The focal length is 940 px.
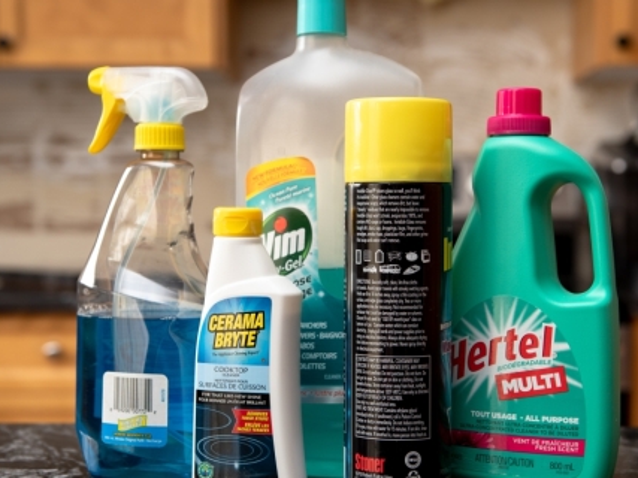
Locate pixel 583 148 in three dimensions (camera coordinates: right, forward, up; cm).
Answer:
(70, 246, 24)

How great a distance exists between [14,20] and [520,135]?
183 cm

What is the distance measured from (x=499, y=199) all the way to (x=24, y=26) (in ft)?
6.01

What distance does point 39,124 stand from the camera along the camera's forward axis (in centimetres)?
252

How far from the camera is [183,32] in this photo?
7.12 ft

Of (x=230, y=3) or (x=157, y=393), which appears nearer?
(x=157, y=393)

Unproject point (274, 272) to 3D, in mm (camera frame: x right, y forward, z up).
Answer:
(-28, 580, -21)

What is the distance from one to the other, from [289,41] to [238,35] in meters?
0.14

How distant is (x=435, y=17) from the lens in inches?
97.7

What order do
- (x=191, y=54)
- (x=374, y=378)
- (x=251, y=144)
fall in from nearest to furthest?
(x=374, y=378) → (x=251, y=144) → (x=191, y=54)

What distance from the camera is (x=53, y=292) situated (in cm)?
214

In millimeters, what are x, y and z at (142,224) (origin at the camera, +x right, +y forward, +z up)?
(-118, 636, 10)

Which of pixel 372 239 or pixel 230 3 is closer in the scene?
pixel 372 239

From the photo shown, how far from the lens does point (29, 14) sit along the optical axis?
2.18 m

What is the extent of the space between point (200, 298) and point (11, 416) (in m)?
1.56

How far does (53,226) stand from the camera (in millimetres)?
2520

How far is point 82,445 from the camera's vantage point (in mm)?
633

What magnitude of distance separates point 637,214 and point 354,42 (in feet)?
2.80

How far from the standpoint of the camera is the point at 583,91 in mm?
2472

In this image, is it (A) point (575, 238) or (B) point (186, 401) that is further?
(A) point (575, 238)

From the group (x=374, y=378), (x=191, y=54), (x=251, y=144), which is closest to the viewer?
(x=374, y=378)

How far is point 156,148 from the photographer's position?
629 mm

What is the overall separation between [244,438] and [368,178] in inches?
6.7
